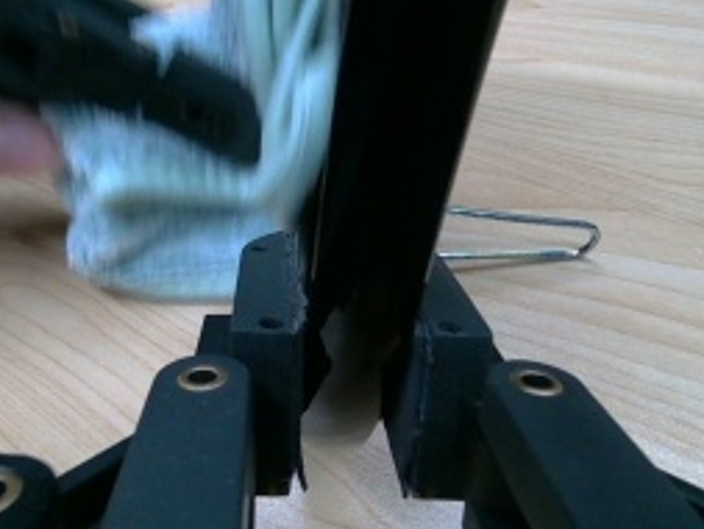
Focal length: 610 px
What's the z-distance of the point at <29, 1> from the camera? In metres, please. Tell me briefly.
The distance from the camera to the point at <29, 1> is 0.129 m.
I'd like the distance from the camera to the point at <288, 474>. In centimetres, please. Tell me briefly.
The range from the camera to the point at <288, 474> is 8.1 cm.
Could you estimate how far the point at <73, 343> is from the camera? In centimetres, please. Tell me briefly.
The point at <73, 343> is at a depth of 17.4 cm.
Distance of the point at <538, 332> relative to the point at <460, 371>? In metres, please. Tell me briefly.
Measured point to point, the point at <460, 371> and the point at <538, 332> are 0.099 m apart.
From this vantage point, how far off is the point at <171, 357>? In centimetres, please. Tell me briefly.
The depth of the point at <171, 357> is 16.9 cm.
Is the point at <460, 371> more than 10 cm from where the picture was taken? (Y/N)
N
